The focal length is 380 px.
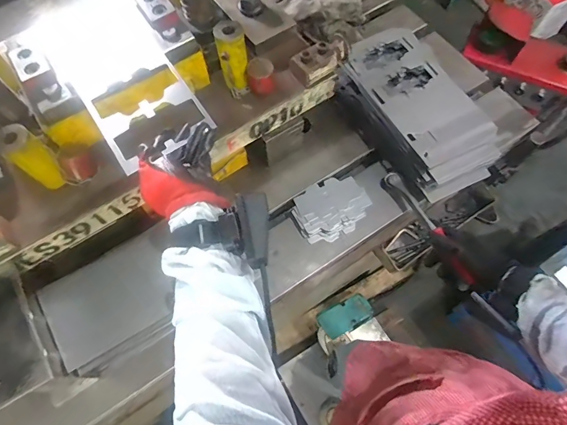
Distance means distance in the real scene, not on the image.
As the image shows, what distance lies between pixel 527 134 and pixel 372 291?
2.833 feet

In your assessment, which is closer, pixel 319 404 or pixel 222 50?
pixel 222 50

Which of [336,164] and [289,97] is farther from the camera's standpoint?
[336,164]

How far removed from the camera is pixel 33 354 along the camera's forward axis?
443 mm

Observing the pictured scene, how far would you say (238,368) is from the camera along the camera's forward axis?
302 mm

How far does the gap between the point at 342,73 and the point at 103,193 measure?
46.2 centimetres

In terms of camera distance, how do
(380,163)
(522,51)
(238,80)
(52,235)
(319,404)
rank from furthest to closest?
(319,404) → (522,51) → (380,163) → (238,80) → (52,235)

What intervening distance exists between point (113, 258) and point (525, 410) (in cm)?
54.9

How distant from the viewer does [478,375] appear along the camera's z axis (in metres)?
0.521

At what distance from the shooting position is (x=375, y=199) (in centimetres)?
64.2

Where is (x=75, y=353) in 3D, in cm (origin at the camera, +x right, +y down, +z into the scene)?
(-26.7, 18.1, 48.5)

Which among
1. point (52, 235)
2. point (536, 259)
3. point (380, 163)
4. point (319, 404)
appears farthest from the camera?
point (536, 259)

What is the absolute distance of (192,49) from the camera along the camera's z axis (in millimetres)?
527

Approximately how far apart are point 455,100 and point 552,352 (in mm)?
395

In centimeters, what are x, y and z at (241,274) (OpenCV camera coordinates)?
(-4.0, 5.9, 35.9)

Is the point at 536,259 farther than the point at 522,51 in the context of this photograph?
Yes

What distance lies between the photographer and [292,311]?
1.372m

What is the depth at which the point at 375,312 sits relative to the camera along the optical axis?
1362mm

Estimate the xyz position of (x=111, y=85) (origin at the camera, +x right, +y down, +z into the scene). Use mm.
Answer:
(-222, -163, 487)

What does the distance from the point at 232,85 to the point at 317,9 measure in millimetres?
315

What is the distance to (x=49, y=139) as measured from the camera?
49.6 centimetres

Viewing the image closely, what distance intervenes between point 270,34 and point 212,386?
1.785ft

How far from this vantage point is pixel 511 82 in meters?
1.133
